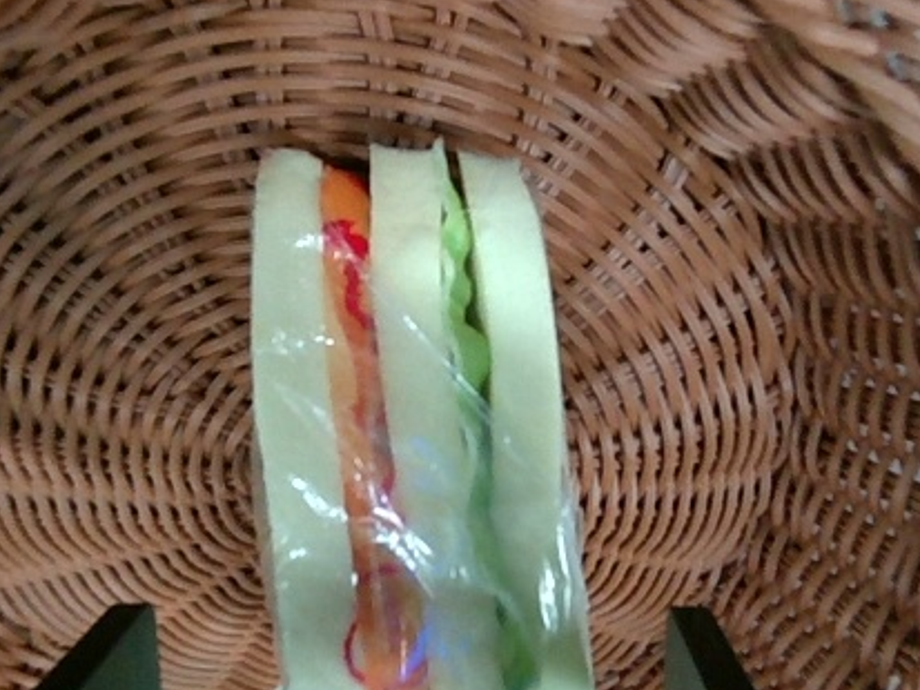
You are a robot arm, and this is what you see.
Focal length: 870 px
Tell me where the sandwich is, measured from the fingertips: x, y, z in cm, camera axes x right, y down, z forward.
(0.2, -2.4, -2.7)

